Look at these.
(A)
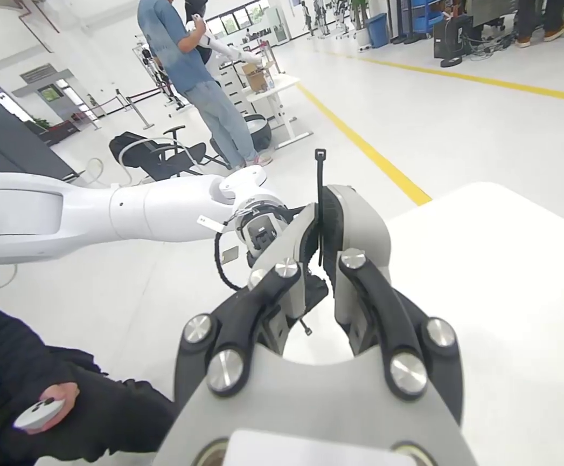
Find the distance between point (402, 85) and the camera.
It's about 8.5 feet away.
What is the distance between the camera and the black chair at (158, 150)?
I'd say 7.6 feet.
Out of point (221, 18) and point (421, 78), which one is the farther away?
Point (221, 18) is more distant.
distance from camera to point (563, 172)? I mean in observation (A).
Approximately 3.5 feet.
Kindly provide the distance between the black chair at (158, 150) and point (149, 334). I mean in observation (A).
It comes to 5.1 feet.
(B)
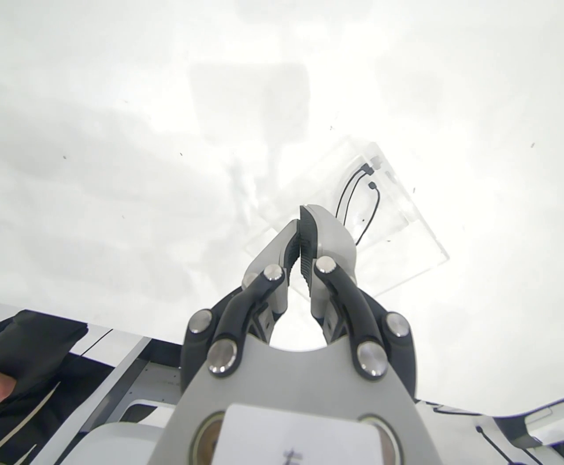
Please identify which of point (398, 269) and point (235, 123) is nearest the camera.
Should be point (235, 123).
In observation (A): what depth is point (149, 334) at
Somewhere near 5.1 feet.
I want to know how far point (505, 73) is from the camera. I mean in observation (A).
About 6.1 feet.
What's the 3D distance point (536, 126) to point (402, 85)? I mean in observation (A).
Around 5.6 feet, point to point.
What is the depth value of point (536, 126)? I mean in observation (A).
Point (536, 126) sits about 4.3 feet away.
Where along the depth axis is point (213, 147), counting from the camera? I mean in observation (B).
Somewhere near 0.4 feet.
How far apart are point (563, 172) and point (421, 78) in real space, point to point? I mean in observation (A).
roughly 7.1 feet
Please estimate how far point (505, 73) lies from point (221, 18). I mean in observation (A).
roughly 20.0 feet
